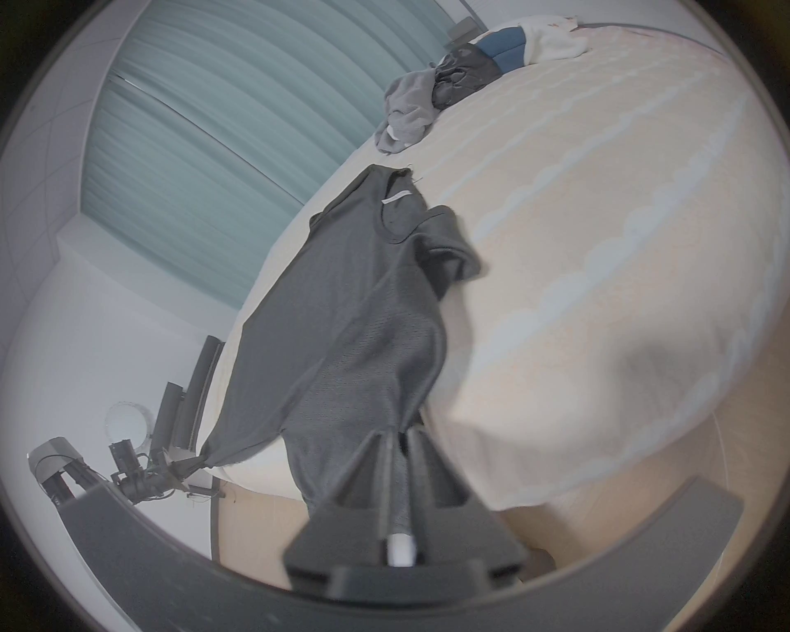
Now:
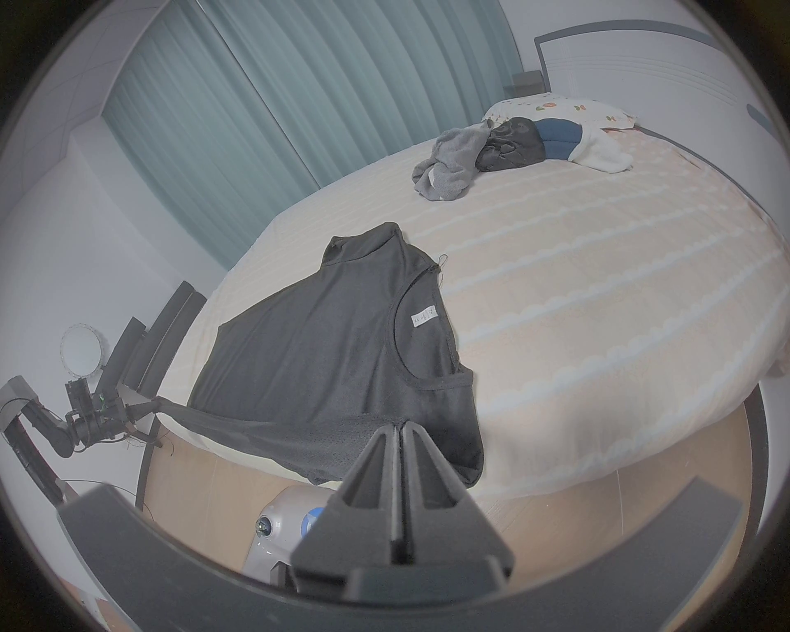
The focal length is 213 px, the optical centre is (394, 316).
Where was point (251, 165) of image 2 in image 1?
[235, 207]
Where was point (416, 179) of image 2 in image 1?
[378, 141]
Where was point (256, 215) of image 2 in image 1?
[256, 253]
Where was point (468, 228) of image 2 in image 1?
[440, 149]
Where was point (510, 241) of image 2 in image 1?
[489, 135]
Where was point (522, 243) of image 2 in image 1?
[504, 130]
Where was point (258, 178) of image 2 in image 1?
[245, 218]
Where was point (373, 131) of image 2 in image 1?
[336, 133]
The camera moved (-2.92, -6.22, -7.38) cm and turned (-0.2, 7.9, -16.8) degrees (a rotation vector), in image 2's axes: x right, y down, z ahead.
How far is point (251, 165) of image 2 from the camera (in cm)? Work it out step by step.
Match in image 1: (235, 207)
Lens distortion: too large to triangulate
Depth by eye ≈ 135.6 cm
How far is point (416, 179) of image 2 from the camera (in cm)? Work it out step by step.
Match in image 1: (378, 141)
Lens distortion: too large to triangulate
Depth by eye ≈ 53.8 cm
